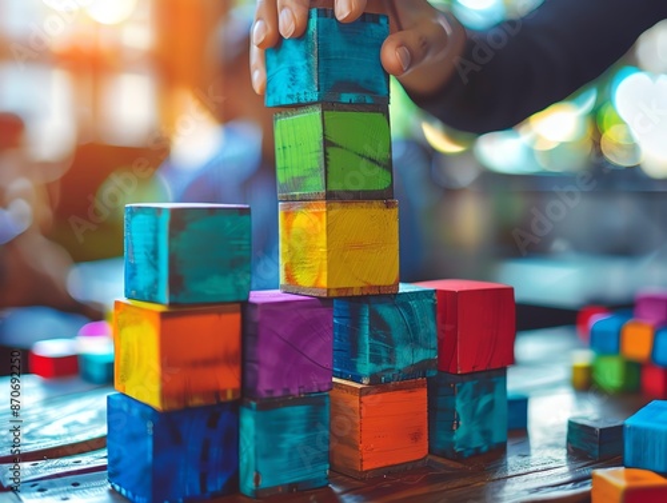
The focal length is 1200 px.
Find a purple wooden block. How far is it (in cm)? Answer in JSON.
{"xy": [287, 344], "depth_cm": 58.6}
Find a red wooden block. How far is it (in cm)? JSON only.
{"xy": [474, 324], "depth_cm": 65.0}
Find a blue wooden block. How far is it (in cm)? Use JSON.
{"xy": [187, 252], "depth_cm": 56.6}
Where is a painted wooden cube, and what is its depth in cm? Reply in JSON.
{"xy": [178, 354], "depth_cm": 56.3}
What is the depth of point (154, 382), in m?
0.562
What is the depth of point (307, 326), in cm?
59.4
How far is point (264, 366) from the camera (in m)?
0.578
